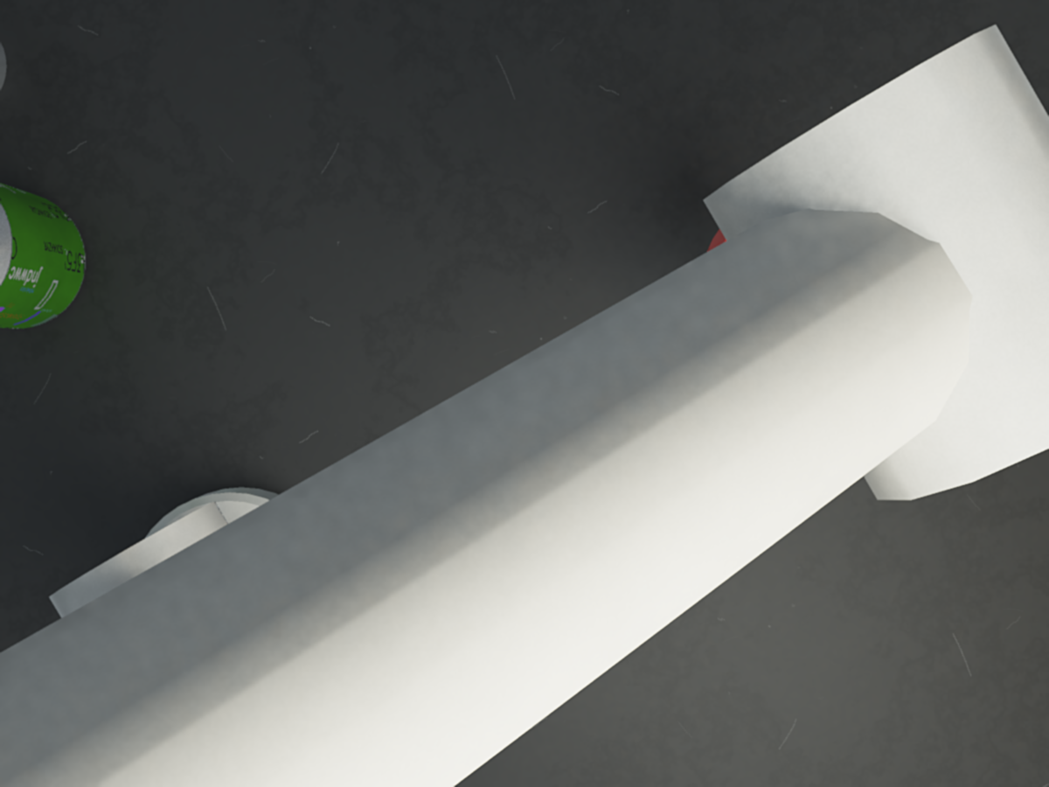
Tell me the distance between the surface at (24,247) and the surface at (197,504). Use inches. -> 6.2
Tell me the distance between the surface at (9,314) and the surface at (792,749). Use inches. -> 18.7
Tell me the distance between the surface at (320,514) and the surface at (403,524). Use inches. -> 0.6
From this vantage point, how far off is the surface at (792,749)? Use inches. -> 28.3
